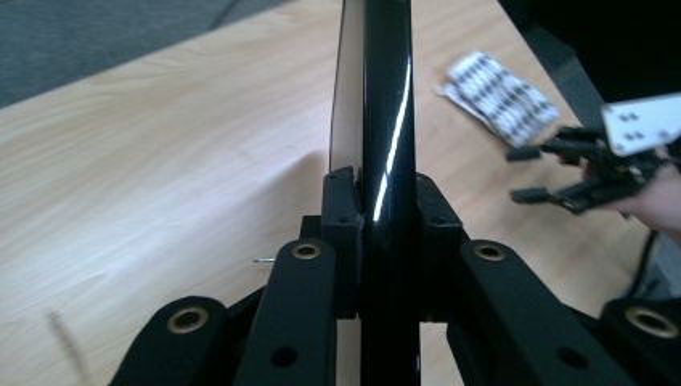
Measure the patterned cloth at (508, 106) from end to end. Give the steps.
Physical size ≈ 14.6 cm
Edge pixels: (453, 66), (540, 129)
Size in the image = √((540 − 453)² + (129 − 66)²) = 107 px
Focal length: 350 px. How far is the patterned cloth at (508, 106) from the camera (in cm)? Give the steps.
Distance = focal length × physical size ÷ size in the image = 350 × 14.6 ÷ 107 = 47.8 cm
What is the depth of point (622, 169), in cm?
34.7
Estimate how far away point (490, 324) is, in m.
0.059
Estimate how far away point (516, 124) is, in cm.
48.3
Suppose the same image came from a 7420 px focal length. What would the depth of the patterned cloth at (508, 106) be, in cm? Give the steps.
Distance = focal length × physical size ÷ size in the image = 7420 × 14.6 ÷ 107 = 1012.4 cm
